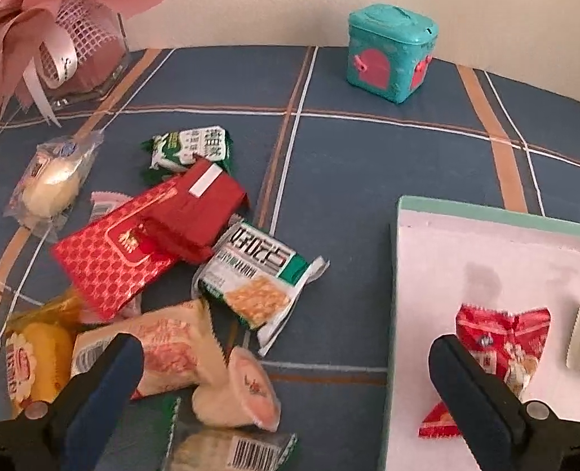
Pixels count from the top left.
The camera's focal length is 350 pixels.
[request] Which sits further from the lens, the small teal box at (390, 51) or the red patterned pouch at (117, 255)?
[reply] the small teal box
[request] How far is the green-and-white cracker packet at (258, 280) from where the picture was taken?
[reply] 19.9 cm
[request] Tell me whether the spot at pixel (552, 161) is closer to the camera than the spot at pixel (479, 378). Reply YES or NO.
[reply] NO
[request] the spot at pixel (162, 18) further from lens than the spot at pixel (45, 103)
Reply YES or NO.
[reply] YES
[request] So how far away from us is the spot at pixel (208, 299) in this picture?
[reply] 21.8 cm
